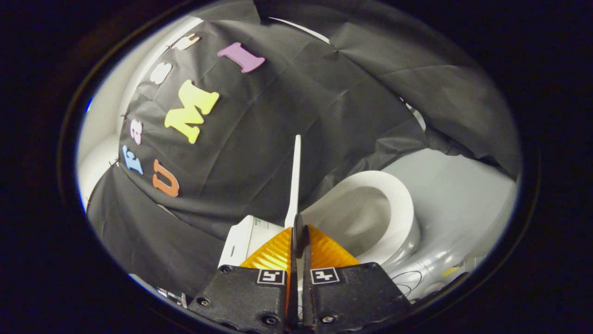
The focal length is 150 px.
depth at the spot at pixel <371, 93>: 0.72 m.
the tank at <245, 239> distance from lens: 0.44 m.
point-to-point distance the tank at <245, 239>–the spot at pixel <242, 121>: 0.74 m.
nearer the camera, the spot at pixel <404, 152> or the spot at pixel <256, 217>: The spot at pixel <404, 152>.
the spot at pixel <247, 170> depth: 0.98 m.
